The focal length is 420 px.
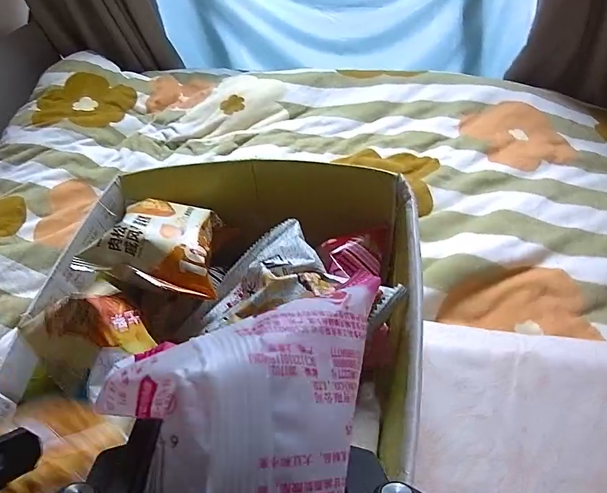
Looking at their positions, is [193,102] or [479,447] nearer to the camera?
[479,447]

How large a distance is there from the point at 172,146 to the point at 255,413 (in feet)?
3.267

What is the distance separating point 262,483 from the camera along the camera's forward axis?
2.85 inches

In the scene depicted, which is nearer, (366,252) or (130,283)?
(130,283)

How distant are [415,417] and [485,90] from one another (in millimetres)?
1021

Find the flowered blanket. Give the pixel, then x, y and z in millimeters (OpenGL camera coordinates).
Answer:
(535,154), at (525, 222, -808)

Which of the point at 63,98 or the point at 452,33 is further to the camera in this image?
the point at 452,33

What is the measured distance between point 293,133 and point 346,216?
64.8 cm

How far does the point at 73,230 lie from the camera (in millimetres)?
759

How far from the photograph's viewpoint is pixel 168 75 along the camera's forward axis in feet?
3.993

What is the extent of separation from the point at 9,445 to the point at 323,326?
127mm

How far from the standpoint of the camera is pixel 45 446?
190mm

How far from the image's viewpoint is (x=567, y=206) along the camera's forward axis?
696mm

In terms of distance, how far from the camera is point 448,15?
1.162m

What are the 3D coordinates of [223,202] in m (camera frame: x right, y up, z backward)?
(-0.068, 0.039, -0.354)

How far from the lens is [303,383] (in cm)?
8.3

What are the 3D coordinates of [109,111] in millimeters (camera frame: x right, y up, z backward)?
(-517, 395, -1019)

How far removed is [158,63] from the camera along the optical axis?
135.6 centimetres
